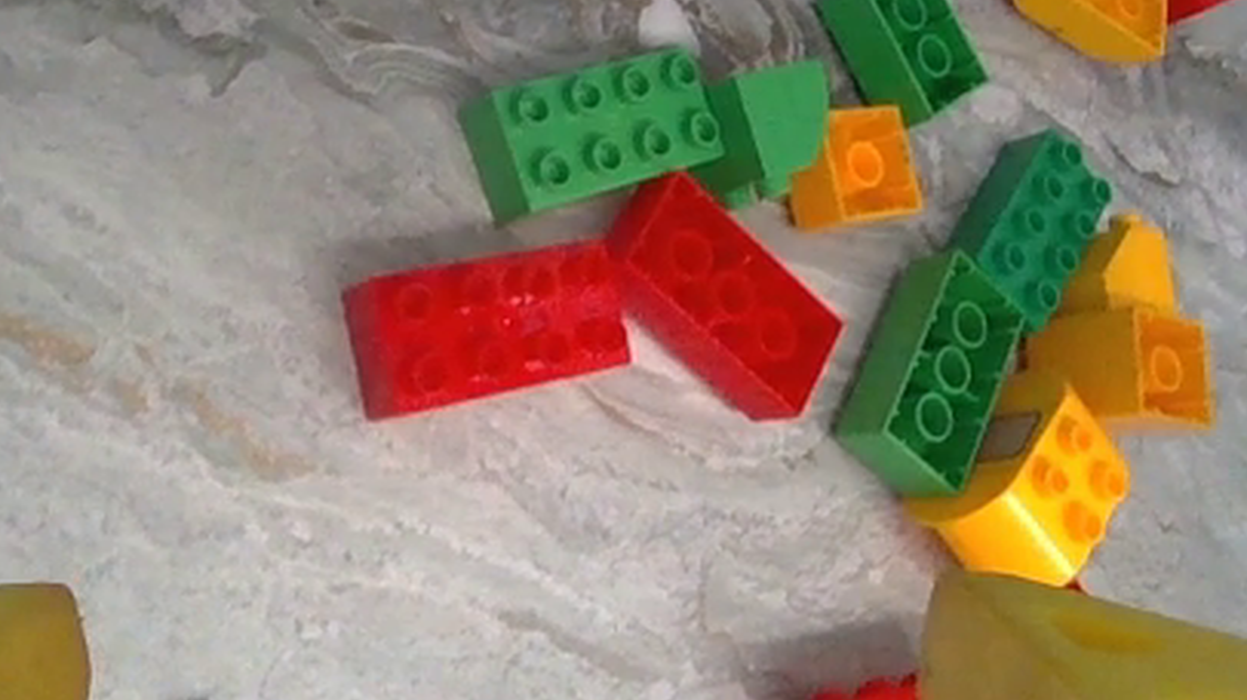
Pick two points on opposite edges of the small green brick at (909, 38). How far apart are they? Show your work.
Physical size ≈ 3.7 cm
Edges: (852, 69), (952, 16)
Apparent size = √((952 - 852)² + (69 - 16)²) = 113 px
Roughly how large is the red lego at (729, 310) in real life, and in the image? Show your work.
Physical size ≈ 6.8 cm
Edges: (624, 210), (813, 390)
Apparent size = √((813 - 624)² + (390 - 210)²) = 261 px
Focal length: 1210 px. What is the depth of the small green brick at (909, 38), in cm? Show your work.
Depth = focal length · physical size / apparent size = 1210 · 3.7 / 113 = 39.6 cm
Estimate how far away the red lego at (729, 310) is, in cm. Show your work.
Depth = focal length · physical size / apparent size = 1210 · 6.8 / 261 = 31.5 cm
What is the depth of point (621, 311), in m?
0.293
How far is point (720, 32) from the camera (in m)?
0.357
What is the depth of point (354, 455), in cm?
27.6
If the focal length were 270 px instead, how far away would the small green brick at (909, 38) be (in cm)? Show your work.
Depth = focal length · physical size / apparent size = 270 · 3.7 / 113 = 8.8 cm
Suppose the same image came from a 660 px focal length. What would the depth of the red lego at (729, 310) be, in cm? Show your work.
Depth = focal length · physical size / apparent size = 660 · 6.8 / 261 = 17.2 cm
